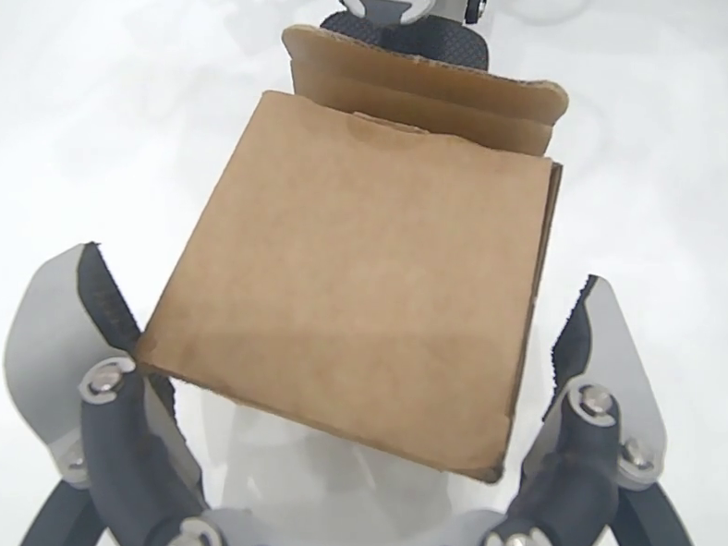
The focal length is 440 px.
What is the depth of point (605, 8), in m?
0.25
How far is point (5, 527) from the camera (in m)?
0.15
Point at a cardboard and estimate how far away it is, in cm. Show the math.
Pixel: (351, 286)
Edges: (204, 209), (536, 286)
Size in pixels = sqrt((536 - 204)^2 + (286 - 209)^2) = 341 px
Real size ≈ 8.1 cm
Depth = focal length * real size / size in pixels = 440 * 8.1 / 341 = 10.5 cm
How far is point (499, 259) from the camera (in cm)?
10.5
